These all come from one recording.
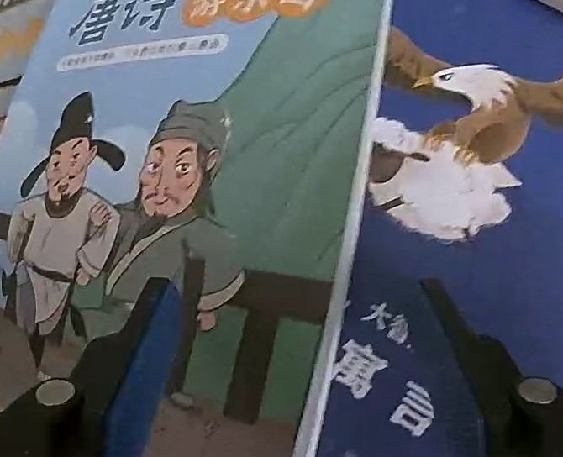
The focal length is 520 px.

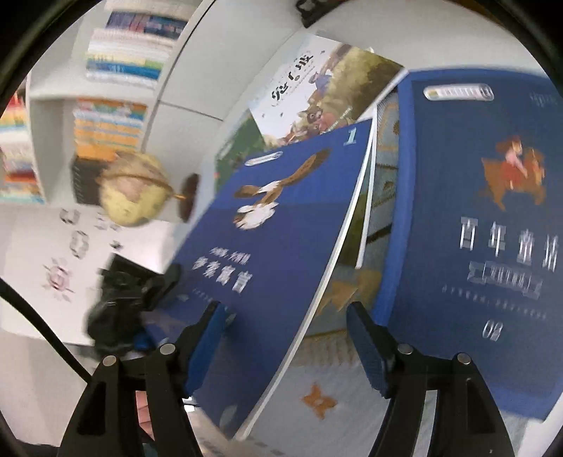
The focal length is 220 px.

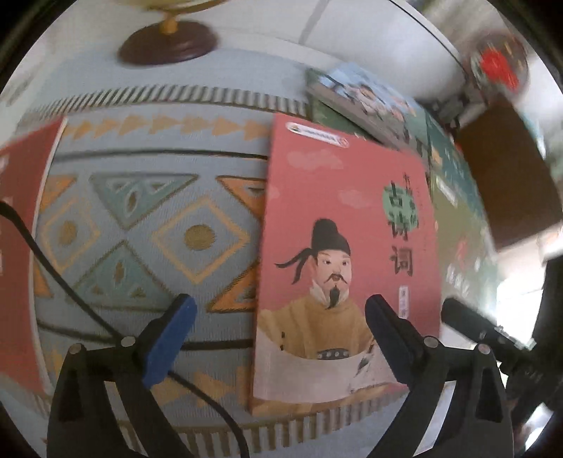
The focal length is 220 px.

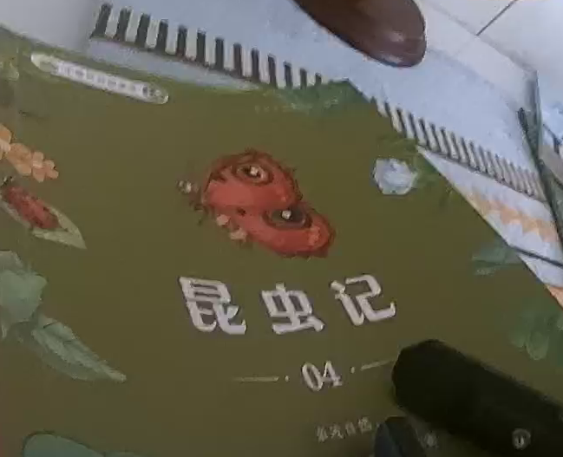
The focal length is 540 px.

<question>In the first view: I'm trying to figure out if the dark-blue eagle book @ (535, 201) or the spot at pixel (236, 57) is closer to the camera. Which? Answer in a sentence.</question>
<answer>The dark-blue eagle book @ (535, 201) is closer to the camera.</answer>
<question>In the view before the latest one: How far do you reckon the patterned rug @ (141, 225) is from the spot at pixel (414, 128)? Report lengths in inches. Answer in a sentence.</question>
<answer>It's about 14.2 inches.</answer>
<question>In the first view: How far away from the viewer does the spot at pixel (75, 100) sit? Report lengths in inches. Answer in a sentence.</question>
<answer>I'd estimate 7.7 inches.</answer>
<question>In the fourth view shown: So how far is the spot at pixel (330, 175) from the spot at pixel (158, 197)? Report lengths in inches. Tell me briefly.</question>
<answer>Estimated: 2.8 inches.</answer>
